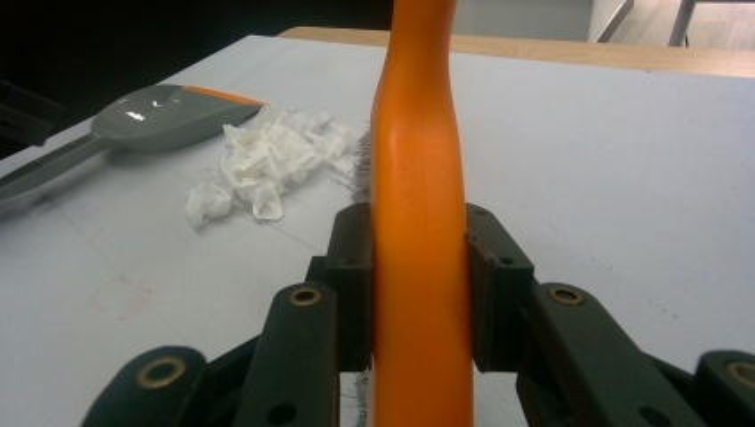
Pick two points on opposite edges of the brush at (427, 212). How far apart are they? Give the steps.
Physical size ≈ 2.2 cm
Edges: (372, 216), (464, 211)
Size in pixels = √((464 - 372)² + (216 - 211)²) = 92 px
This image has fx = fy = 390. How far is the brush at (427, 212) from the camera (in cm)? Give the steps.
Distance from the camera = focal length × physical size / size in pixels = 390 × 2.2 / 92 = 9.3 cm
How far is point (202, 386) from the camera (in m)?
0.06
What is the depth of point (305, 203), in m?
0.30
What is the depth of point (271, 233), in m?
0.28
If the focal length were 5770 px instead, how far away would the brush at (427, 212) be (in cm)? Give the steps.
Distance from the camera = focal length × physical size / size in pixels = 5770 × 2.2 / 92 = 138.0 cm
